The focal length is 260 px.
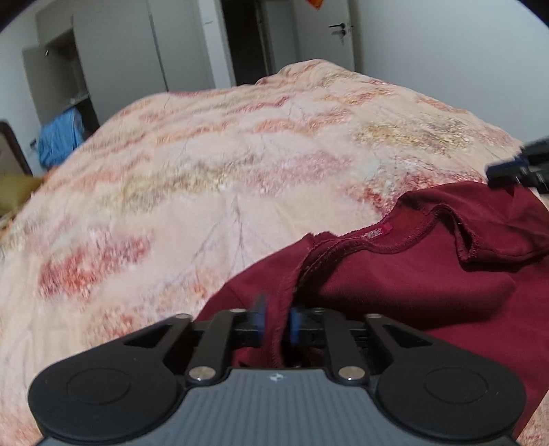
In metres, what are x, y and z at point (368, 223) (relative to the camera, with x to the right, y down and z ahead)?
(0.109, -0.017, 0.293)

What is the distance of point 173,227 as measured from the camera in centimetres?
32.1

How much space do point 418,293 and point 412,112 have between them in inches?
23.16

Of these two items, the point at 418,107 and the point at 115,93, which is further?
the point at 115,93

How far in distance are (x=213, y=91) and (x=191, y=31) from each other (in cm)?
139.5

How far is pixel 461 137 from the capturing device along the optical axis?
43.2cm

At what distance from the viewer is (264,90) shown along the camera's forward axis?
103.7 cm

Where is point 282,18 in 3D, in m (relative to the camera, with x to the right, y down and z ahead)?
(0.068, -3.252, 2.743)

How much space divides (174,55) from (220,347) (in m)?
2.78

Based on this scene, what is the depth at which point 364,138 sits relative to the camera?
453mm

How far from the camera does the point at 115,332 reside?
0.648ft

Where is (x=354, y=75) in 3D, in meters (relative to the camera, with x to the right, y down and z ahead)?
(0.328, -0.691, 0.891)

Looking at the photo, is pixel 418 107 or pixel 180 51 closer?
pixel 418 107

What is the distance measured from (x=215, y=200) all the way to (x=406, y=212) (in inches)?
10.29

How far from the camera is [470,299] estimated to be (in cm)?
14.9

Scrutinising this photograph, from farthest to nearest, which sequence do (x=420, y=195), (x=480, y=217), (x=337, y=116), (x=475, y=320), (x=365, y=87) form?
1. (x=365, y=87)
2. (x=337, y=116)
3. (x=420, y=195)
4. (x=480, y=217)
5. (x=475, y=320)

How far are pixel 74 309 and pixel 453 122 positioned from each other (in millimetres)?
827

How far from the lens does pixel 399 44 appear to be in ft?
4.89

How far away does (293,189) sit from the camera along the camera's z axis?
14.12 inches

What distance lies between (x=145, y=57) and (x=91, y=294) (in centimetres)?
263.7

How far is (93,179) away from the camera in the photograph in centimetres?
54.9

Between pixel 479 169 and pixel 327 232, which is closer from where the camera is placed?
pixel 327 232

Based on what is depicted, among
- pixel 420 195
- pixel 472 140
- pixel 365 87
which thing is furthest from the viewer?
pixel 365 87
